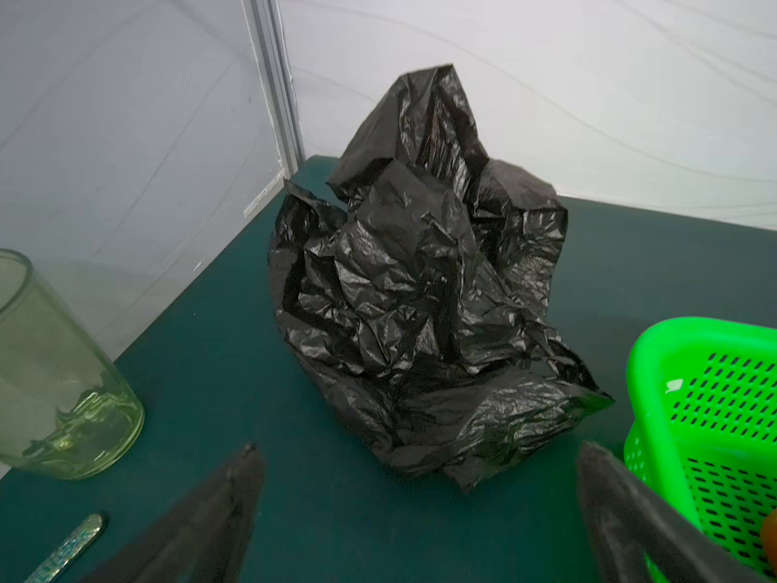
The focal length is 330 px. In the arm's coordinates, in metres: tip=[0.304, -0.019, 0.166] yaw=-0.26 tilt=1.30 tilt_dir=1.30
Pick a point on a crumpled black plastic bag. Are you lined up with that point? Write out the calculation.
Crumpled black plastic bag: at (425, 282)
Going straight down, the gripper lands at: (412, 572)
Offset right in the image ≈ 0.005 m
Offset up in the image ≈ 0.147 m
Image right, in the arm's axes = (cos(yaw), sin(yaw)) = (cos(-0.26), sin(-0.26)) = (0.966, -0.257)
Image up, in the arm's axes = (-sin(yaw), cos(yaw)) = (0.257, 0.966)
Move = offset right × image right + offset up × image up = 0.005 × (0.966, -0.257) + 0.147 × (0.257, 0.966) = (0.043, 0.141) m
Target = tip + move = (0.304, -0.019) + (0.043, 0.141) = (0.347, 0.122) m
Distance to move = √(0.043² + 0.141²) = 0.147 m
Lined up (within 0.02 m)? 0.147 ≥ 0.02, so no
